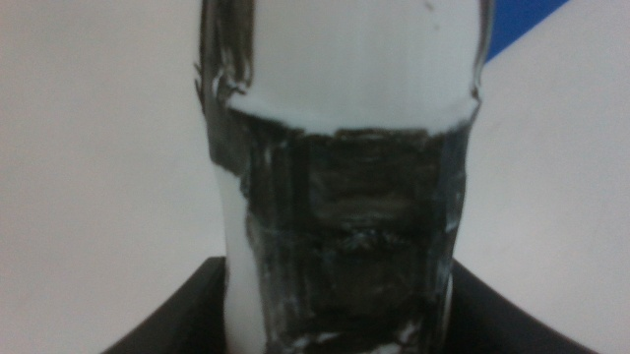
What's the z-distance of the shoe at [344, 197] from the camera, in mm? around 70 millimetres
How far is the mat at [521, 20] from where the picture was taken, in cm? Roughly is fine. around 19 centimetres
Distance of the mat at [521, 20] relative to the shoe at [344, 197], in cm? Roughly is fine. around 16 centimetres
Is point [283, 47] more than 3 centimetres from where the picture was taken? yes
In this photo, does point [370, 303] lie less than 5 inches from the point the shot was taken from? yes
